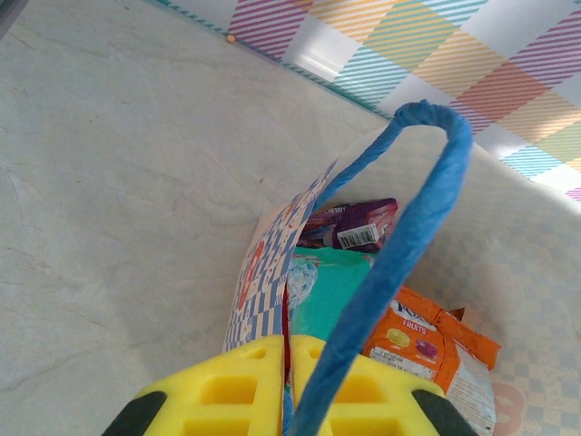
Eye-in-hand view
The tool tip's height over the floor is 30.0 cm.
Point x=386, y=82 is 4.5 cm above the floor.
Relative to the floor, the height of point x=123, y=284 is 0.0 cm.
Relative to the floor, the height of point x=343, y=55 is 5.0 cm.
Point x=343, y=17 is 10.0 cm above the floor.
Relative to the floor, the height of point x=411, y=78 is 7.3 cm.
